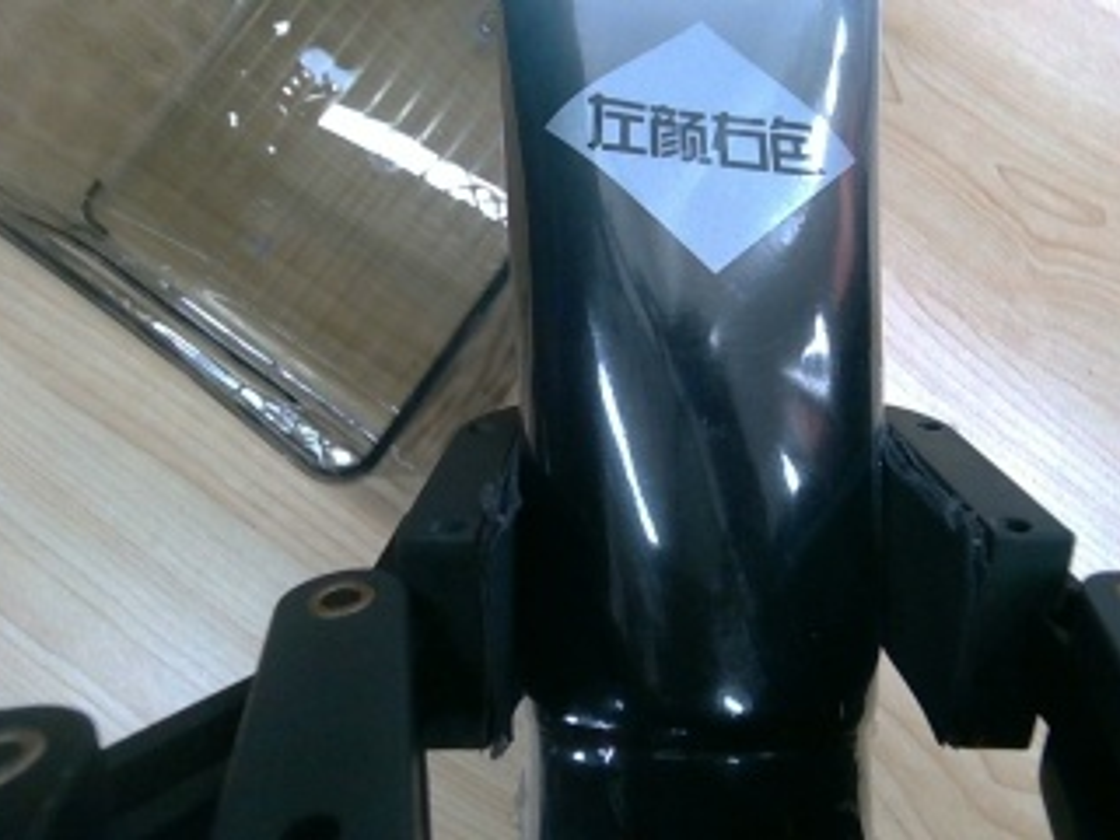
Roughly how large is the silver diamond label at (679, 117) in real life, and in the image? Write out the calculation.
Actual size ≈ 2.2 cm
Edges: (620, 66), (790, 213)
Size in pixels = √((790 - 620)² + (213 - 66)²) = 225 px
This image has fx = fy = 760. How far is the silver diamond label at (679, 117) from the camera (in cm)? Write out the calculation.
Distance from the camera = focal length × actual size / size in pixels = 760 × 2.2 / 225 = 7.4 cm
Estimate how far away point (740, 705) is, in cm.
7.3
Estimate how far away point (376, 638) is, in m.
0.061
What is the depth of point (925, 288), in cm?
23.6
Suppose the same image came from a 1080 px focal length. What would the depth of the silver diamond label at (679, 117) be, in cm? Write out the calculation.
Distance from the camera = focal length × actual size / size in pixels = 1080 × 2.2 / 225 = 10.6 cm
